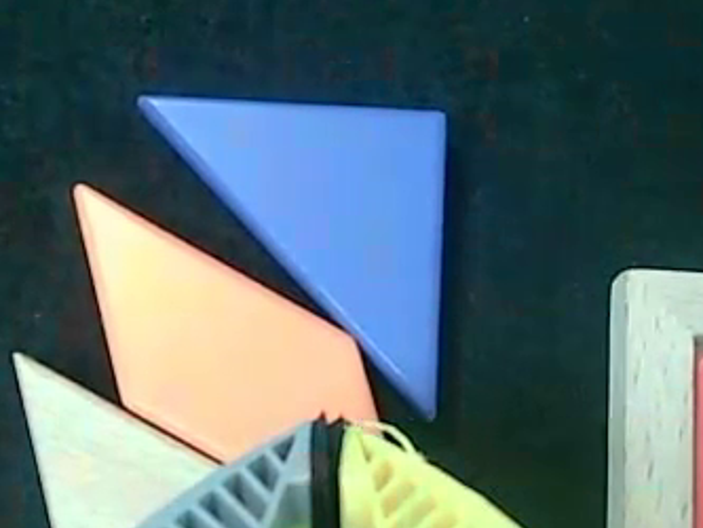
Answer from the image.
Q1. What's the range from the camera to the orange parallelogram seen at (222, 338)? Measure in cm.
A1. 14.2

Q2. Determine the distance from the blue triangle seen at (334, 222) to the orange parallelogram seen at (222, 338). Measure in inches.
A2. 0.9

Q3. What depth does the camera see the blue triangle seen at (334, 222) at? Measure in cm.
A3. 14.5

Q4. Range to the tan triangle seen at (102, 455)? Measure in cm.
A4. 14.1

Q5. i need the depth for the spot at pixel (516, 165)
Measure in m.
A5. 0.157

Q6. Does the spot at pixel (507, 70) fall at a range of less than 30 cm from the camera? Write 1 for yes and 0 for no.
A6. 1

